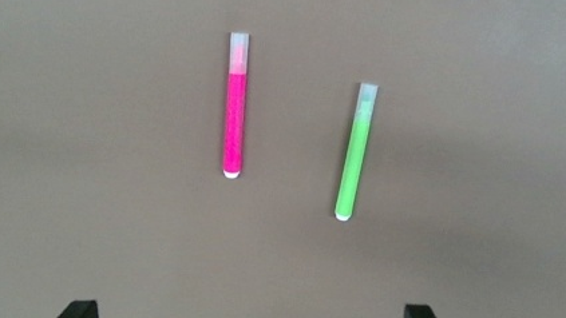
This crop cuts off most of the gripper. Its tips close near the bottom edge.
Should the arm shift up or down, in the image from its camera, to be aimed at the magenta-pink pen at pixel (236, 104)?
Up.
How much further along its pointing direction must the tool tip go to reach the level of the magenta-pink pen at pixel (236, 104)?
About 308 mm.
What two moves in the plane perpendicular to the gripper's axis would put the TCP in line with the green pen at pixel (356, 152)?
74 mm to the right, 2 mm up.
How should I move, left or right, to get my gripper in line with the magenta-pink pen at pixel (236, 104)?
Left.
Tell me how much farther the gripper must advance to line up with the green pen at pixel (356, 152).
About 312 mm.
